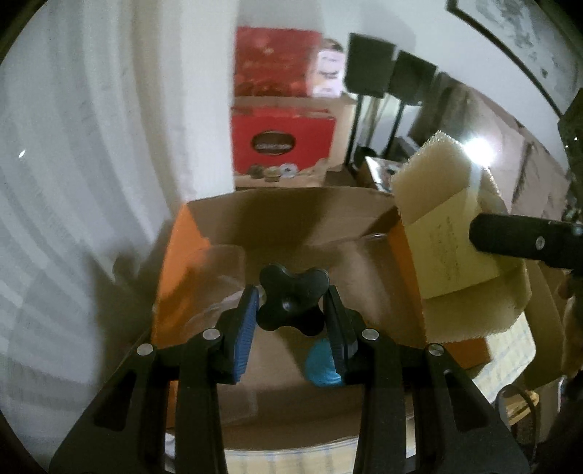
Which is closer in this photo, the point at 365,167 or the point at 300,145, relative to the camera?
the point at 300,145

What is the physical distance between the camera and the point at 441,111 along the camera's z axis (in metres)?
0.796

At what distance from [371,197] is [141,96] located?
0.310m

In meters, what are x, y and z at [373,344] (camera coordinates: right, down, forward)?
(0.031, 0.041, 0.073)

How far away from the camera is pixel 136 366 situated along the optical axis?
5.4 centimetres

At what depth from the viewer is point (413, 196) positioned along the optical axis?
0.124 meters

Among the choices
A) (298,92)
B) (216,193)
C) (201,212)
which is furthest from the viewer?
(298,92)

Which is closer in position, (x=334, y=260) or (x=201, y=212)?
(x=201, y=212)

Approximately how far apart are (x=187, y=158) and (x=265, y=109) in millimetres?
355

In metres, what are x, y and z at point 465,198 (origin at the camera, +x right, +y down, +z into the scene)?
(0.096, -0.020, 0.094)

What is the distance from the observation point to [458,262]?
9.9cm

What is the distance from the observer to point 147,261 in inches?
13.00

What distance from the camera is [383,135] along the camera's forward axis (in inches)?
40.32

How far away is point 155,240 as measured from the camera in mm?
322

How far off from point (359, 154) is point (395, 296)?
2.837 feet

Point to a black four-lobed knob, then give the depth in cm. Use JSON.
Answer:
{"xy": [292, 303], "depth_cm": 11.1}

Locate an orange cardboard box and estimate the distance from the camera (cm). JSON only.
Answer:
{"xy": [175, 263], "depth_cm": 19.8}

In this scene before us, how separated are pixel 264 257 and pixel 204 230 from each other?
3.49 inches

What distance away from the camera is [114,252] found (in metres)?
0.274
